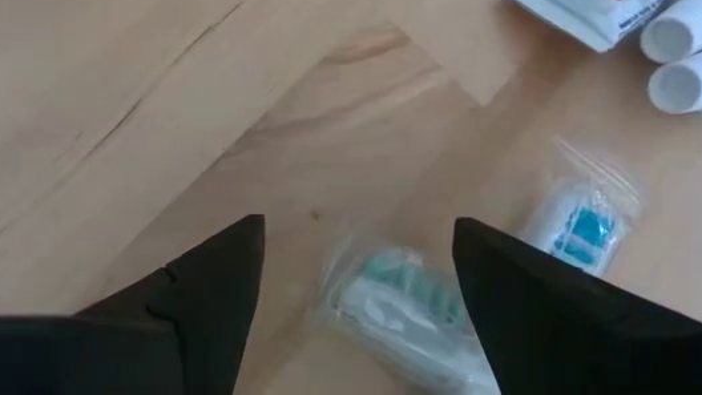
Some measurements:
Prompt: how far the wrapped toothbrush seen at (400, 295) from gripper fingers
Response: Approximately 2.0 cm.

